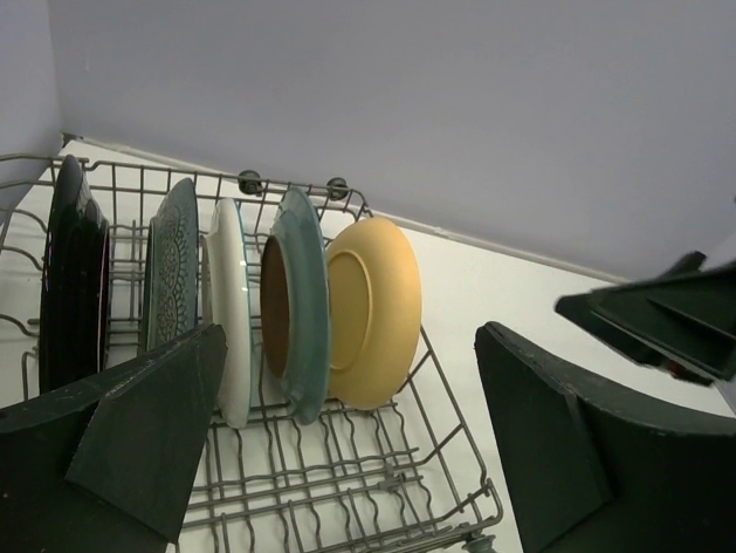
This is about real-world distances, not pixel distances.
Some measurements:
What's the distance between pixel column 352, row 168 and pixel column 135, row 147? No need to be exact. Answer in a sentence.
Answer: A string stretched from pixel column 352, row 168 to pixel column 135, row 147 would measure 13 in.
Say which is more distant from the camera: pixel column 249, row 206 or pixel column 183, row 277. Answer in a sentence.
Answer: Of pixel column 249, row 206 and pixel column 183, row 277, the one farther from the camera is pixel column 249, row 206.
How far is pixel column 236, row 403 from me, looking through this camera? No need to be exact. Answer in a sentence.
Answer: The camera is separated from pixel column 236, row 403 by 13 in.
